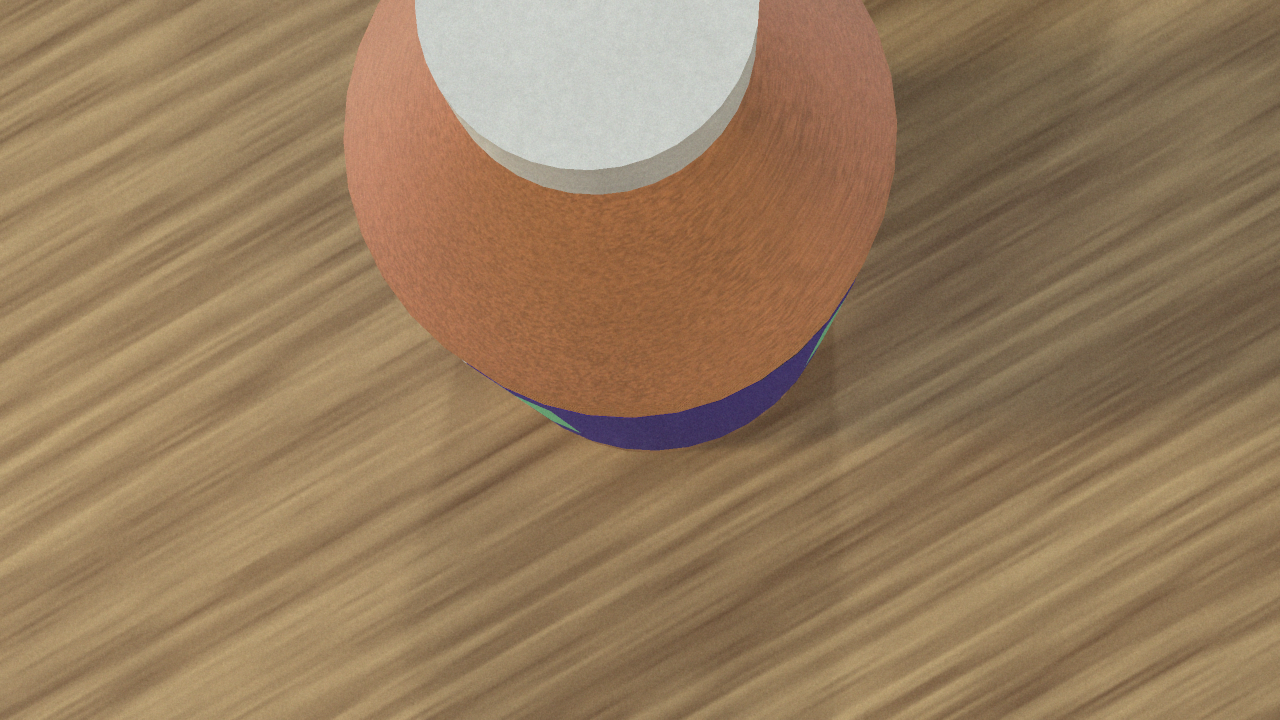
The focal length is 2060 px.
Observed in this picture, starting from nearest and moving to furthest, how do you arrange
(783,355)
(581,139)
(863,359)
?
(581,139) < (783,355) < (863,359)

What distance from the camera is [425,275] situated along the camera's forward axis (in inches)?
8.98

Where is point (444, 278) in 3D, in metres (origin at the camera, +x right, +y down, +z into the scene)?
(-0.021, -0.009, 0.225)

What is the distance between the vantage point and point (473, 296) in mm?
224

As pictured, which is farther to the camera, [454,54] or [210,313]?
[210,313]

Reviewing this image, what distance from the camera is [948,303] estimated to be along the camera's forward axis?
37.1 cm

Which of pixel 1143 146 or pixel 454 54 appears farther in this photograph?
pixel 1143 146

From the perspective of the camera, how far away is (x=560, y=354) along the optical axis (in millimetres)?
226

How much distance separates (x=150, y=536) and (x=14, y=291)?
5.2 centimetres

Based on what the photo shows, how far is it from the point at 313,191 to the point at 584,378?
0.160m

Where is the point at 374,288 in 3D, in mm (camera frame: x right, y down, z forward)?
(-48, -13, 375)

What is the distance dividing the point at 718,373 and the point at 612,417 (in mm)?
27

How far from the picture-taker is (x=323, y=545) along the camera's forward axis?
37.2cm

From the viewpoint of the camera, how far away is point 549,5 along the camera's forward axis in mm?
179

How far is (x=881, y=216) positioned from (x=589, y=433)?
9.6cm

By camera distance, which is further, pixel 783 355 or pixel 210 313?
pixel 210 313

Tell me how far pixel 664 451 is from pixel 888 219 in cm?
5.9

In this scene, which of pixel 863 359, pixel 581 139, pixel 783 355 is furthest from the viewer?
pixel 863 359

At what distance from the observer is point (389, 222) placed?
22.9cm

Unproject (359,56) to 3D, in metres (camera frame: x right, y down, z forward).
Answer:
(-0.032, -0.035, 0.238)

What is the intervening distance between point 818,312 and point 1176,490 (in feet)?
0.512

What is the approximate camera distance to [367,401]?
374 mm

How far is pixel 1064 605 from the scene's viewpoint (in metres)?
0.366
